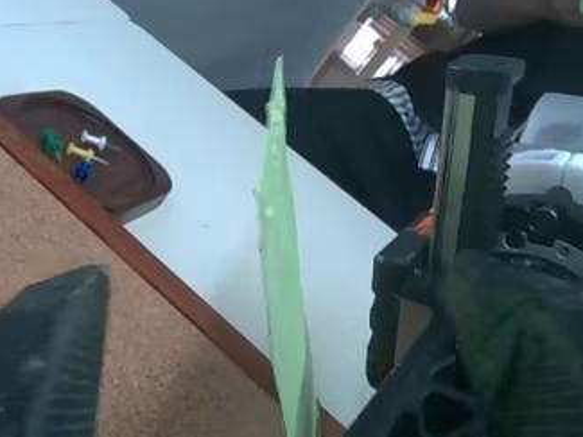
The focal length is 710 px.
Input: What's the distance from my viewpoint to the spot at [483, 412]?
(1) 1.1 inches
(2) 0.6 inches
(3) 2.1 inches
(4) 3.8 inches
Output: (4)
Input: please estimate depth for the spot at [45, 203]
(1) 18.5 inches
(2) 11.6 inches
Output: (2)
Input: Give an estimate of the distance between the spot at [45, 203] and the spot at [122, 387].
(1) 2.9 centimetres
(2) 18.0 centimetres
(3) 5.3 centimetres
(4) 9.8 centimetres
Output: (4)
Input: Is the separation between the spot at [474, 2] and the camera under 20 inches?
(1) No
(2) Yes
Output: (1)
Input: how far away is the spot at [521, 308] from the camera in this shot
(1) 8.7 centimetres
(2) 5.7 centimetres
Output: (1)
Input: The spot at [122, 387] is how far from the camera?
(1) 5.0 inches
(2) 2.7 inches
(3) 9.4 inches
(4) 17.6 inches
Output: (3)
